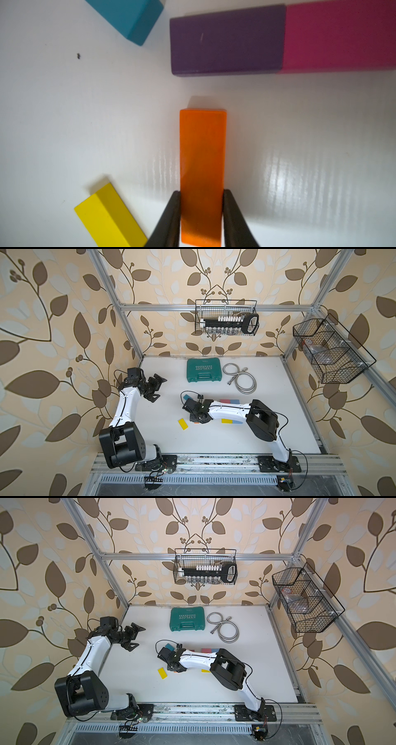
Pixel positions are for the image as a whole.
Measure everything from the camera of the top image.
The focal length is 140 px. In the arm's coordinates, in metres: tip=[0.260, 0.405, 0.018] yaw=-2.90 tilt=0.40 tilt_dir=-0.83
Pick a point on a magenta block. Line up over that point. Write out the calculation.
Magenta block: pixel (340, 36)
Spot straight below the gripper: (198, 201)
Gap right in the image ≈ 0.068 m
Gap up in the image ≈ 0.092 m
Image right, in the arm's axes = (cos(yaw), sin(yaw)) = (cos(-2.90), sin(-2.90)) = (-0.971, -0.239)
Image up, in the arm's axes = (-sin(yaw), cos(yaw)) = (0.239, -0.971)
Move = gap right × image right + gap up × image up = 0.068 × (-0.971, -0.239) + 0.092 × (0.239, -0.971) = (-0.044, -0.106) m
New position = tip + move = (0.260, 0.405) + (-0.044, -0.106) = (0.216, 0.299) m
Length of the move = √((-0.044)² + (-0.106)²) = 0.115 m
Lined up to begin with (within 0.02 m)? 0.115 ≥ 0.02, so no
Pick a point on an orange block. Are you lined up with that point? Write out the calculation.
Orange block: pixel (202, 171)
Spot straight below the gripper: (198, 201)
Gap right in the image ≈ 0.003 m
Gap up in the image ≈ 0.025 m
Image right, in the arm's axes = (cos(yaw), sin(yaw)) = (cos(-2.90), sin(-2.90)) = (-0.971, -0.239)
Image up, in the arm's axes = (-sin(yaw), cos(yaw)) = (0.239, -0.971)
Move = gap right × image right + gap up × image up = 0.003 × (-0.971, -0.239) + 0.025 × (0.239, -0.971) = (0.003, -0.025) m
New position = tip + move = (0.260, 0.405) + (0.003, -0.025) = (0.263, 0.380) m
Length of the move = √(0.003² + (-0.025)²) = 0.025 m
Lined up (within 0.02 m)? 0.025 ≥ 0.02, so no
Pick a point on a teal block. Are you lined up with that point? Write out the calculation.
Teal block: pixel (128, 17)
Spot straight below the gripper: (198, 201)
Gap right in the image ≈ -0.045 m
Gap up in the image ≈ 0.112 m
Image right, in the arm's axes = (cos(yaw), sin(yaw)) = (cos(-2.90), sin(-2.90)) = (-0.971, -0.239)
Image up, in the arm's axes = (-sin(yaw), cos(yaw)) = (0.239, -0.971)
Move = gap right × image right + gap up × image up = -0.045 × (-0.971, -0.239) + 0.112 × (0.239, -0.971) = (0.070, -0.098) m
New position = tip + move = (0.260, 0.405) + (0.070, -0.098) = (0.330, 0.307) m
Length of the move = √(0.070² + (-0.098)²) = 0.120 m
Lined up (within 0.02 m)? 0.120 ≥ 0.02, so no
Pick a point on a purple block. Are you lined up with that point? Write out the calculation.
Purple block: pixel (227, 40)
Spot straight below the gripper: (198, 201)
Gap right in the image ≈ 0.016 m
Gap up in the image ≈ 0.094 m
Image right, in the arm's axes = (cos(yaw), sin(yaw)) = (cos(-2.90), sin(-2.90)) = (-0.971, -0.239)
Image up, in the arm's axes = (-sin(yaw), cos(yaw)) = (0.239, -0.971)
Move = gap right × image right + gap up × image up = 0.016 × (-0.971, -0.239) + 0.094 × (0.239, -0.971) = (0.007, -0.095) m
New position = tip + move = (0.260, 0.405) + (0.007, -0.095) = (0.267, 0.310) m
Length of the move = √(0.007² + (-0.095)²) = 0.095 m
Lined up (within 0.02 m)? 0.095 ≥ 0.02, so no
